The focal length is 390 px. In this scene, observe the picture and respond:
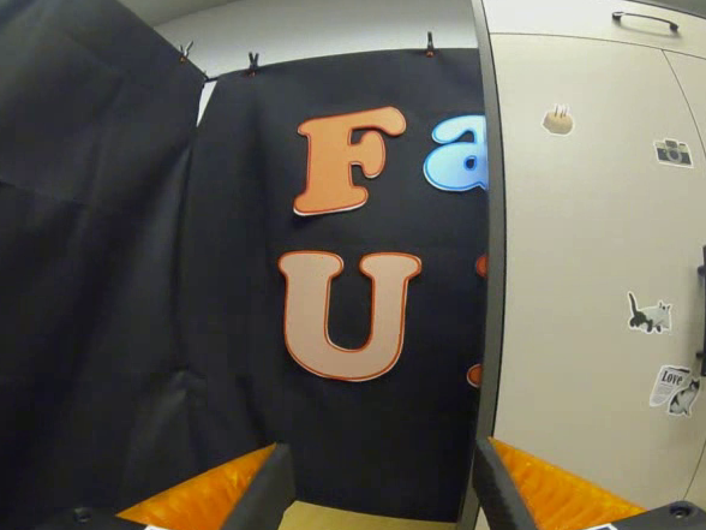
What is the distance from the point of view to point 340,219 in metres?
0.89

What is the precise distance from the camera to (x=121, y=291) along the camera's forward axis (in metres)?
0.70

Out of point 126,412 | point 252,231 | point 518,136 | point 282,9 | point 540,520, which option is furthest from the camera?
point 282,9

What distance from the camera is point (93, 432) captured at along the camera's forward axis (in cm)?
55.3

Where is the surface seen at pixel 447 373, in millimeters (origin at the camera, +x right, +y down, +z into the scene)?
(199, 263, 774)

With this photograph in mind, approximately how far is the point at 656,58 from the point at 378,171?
0.67m

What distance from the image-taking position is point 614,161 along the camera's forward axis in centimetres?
32.6

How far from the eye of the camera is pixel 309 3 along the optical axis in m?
1.85

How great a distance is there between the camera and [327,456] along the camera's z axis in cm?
83.7

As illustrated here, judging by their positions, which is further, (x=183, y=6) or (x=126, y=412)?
(x=183, y=6)

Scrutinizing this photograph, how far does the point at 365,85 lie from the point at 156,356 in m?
0.95

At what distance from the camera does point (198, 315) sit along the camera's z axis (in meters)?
0.87

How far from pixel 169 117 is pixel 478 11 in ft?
2.62

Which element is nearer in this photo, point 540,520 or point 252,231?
point 540,520

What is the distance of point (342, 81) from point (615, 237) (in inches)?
36.87

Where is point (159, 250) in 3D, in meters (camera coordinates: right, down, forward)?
(-0.456, -0.040, 0.822)

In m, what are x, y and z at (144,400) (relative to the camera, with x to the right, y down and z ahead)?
(-0.460, 0.329, 0.703)

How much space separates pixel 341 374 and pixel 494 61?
752 mm

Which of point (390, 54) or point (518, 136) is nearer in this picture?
point (518, 136)

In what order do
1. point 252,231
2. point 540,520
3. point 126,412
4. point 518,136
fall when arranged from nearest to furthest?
point 540,520 → point 518,136 → point 126,412 → point 252,231

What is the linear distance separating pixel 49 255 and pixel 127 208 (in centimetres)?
24.4

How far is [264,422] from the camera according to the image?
0.89 m

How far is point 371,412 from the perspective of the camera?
32.08 inches
